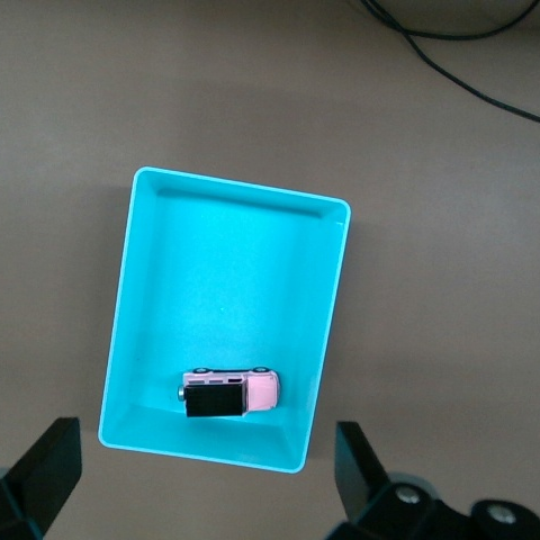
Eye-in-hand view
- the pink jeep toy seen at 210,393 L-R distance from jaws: 0.022 meters to the left
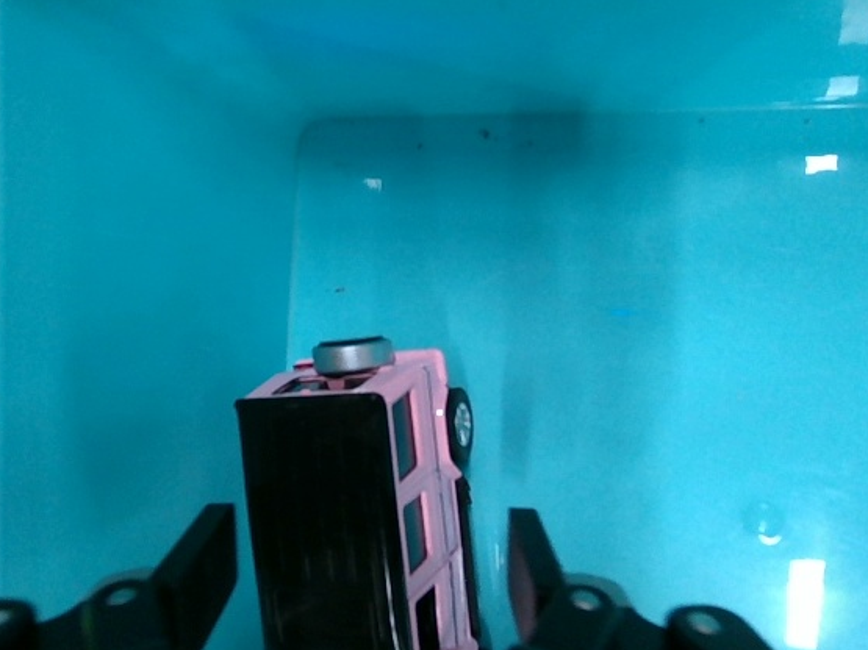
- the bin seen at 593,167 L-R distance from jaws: 0.063 meters to the right
